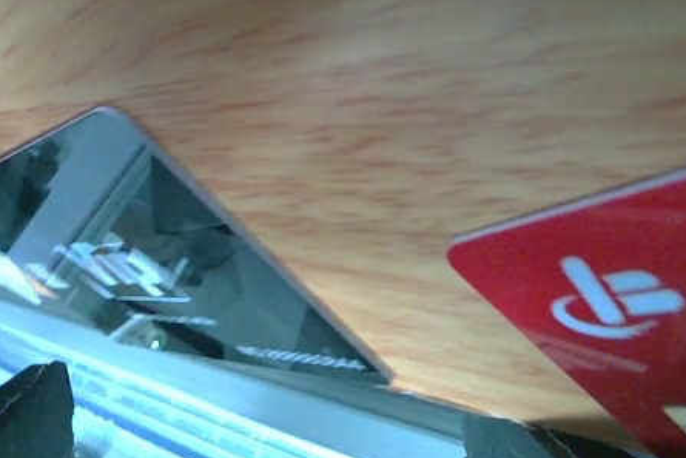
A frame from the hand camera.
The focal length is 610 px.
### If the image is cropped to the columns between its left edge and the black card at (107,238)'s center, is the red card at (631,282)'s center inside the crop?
no

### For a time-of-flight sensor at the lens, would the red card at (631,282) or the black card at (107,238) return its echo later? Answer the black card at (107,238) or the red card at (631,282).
the black card

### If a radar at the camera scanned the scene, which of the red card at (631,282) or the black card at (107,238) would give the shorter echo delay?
the red card

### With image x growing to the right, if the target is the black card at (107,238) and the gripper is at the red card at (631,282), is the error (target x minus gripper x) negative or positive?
negative

